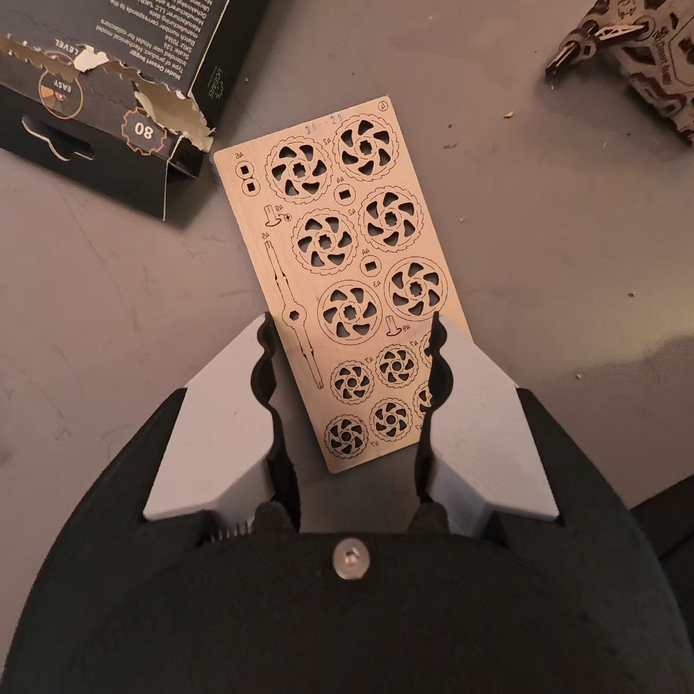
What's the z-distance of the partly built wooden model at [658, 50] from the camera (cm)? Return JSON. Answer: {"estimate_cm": 13.7}
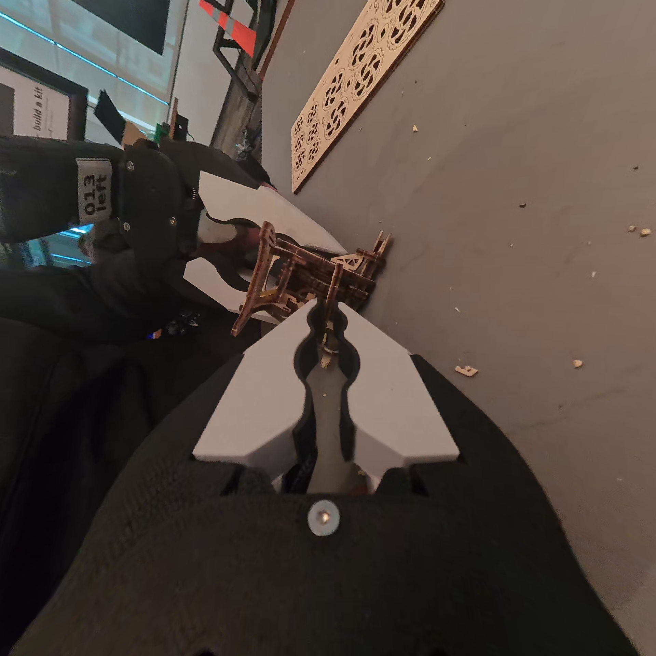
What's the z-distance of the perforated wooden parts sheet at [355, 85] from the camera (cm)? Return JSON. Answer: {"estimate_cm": 21.0}
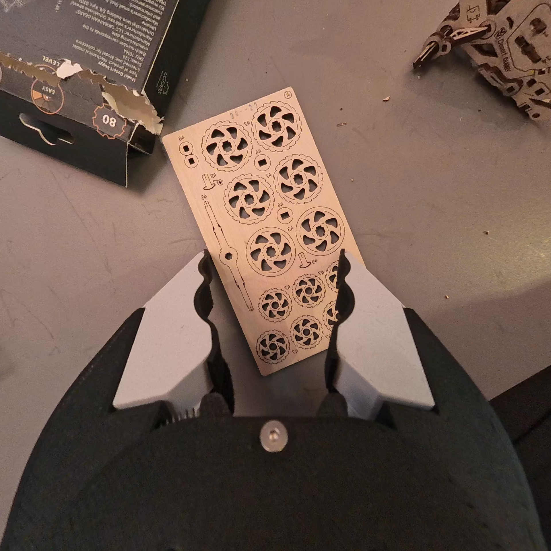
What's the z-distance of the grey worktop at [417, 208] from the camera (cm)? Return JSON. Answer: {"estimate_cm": 15.7}
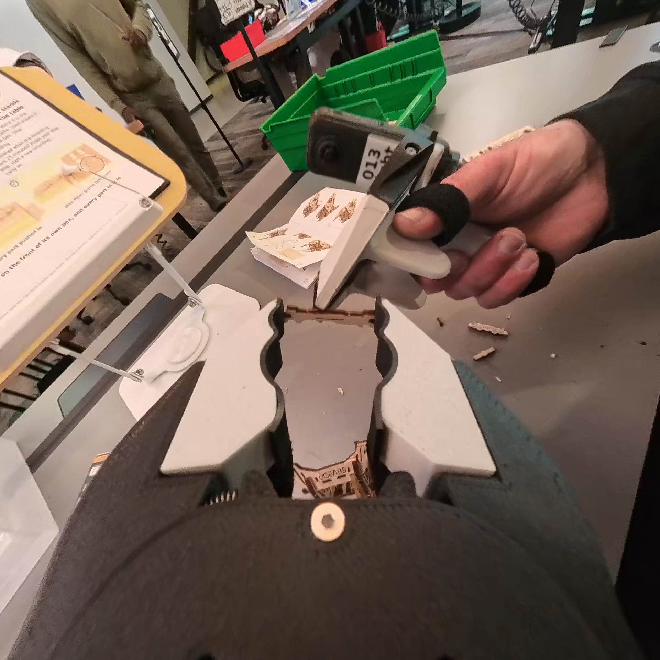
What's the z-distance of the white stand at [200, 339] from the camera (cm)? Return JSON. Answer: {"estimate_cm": 40.6}
